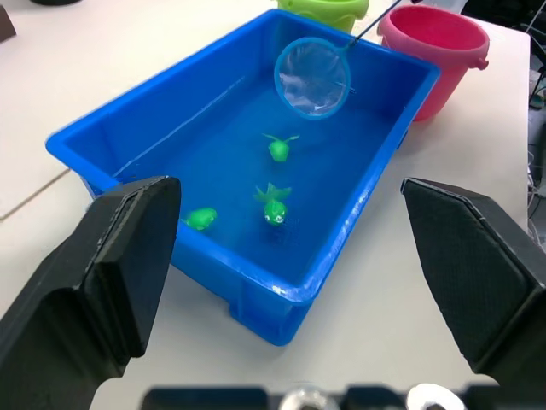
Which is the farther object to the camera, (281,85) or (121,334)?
(281,85)

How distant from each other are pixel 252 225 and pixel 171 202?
13.6 cm

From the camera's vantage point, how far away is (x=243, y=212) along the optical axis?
9.08 inches

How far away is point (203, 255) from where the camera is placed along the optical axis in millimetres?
128

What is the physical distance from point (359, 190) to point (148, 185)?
0.113 metres

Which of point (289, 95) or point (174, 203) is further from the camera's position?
point (289, 95)

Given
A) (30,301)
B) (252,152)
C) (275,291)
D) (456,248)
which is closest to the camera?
(30,301)

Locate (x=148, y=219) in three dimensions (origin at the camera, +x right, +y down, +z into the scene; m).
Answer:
(-0.025, 0.003, 0.070)

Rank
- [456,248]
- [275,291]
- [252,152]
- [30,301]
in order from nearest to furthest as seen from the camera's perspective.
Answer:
[30,301], [456,248], [275,291], [252,152]

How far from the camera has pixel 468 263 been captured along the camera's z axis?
0.068m

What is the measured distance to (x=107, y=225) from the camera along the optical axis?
2.46 inches

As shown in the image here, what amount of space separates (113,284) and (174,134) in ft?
0.739

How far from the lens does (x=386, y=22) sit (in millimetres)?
316

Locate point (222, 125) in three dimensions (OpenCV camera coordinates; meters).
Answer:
(-0.043, -0.071, 0.296)

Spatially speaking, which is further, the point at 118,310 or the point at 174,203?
the point at 174,203

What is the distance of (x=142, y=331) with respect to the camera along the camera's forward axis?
0.067m

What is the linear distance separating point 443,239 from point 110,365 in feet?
0.248

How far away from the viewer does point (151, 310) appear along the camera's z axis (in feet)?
0.238

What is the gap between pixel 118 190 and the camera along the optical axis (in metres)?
0.074

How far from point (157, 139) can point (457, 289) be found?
0.229 metres

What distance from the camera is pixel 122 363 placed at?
0.065m

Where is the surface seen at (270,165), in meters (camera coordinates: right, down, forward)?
(-0.001, -0.032, 0.266)
